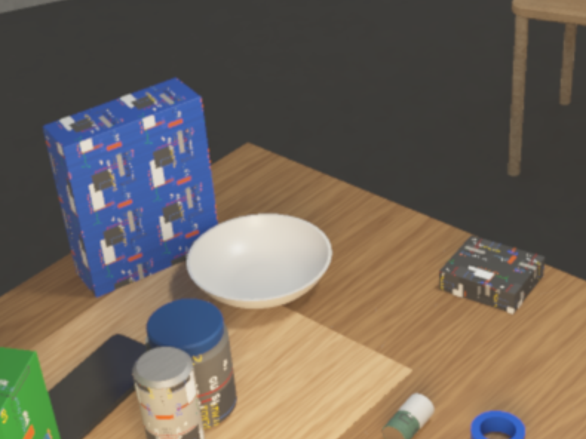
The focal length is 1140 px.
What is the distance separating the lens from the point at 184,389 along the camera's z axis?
3.199 ft

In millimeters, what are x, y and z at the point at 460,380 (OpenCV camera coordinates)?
(163, 158, 1137)

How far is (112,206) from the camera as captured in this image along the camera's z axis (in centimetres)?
123.6

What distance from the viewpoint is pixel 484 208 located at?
2.840 m

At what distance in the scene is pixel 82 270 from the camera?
50.95 inches

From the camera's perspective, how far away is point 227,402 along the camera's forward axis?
3.594 feet

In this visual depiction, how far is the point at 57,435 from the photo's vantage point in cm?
95.0

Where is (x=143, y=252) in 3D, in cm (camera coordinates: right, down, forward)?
(-17.1, 3.8, 129.0)

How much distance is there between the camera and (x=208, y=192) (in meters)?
1.300

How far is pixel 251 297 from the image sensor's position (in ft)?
4.130

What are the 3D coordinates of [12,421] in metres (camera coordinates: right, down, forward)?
(-0.218, 0.158, 0.864)

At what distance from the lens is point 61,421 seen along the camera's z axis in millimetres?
1108
